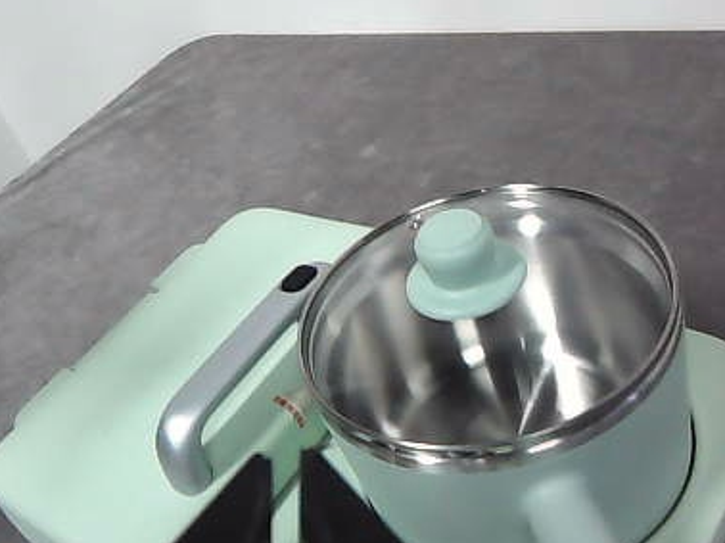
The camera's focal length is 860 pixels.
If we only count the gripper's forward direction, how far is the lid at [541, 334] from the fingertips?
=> 229 mm
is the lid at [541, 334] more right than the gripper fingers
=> yes
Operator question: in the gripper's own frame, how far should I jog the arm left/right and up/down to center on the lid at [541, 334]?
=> 110 mm to the right / 85 mm down
